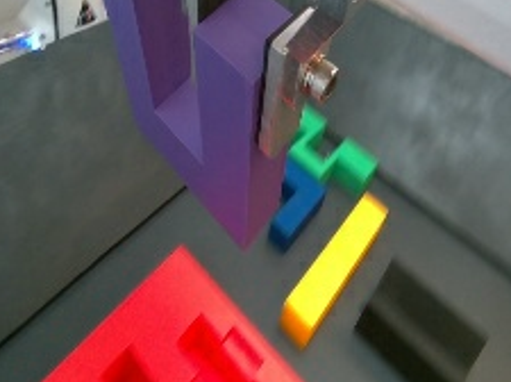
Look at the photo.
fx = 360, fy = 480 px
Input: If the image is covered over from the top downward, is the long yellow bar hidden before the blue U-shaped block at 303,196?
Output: no
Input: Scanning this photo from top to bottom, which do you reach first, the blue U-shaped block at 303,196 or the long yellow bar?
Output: the blue U-shaped block
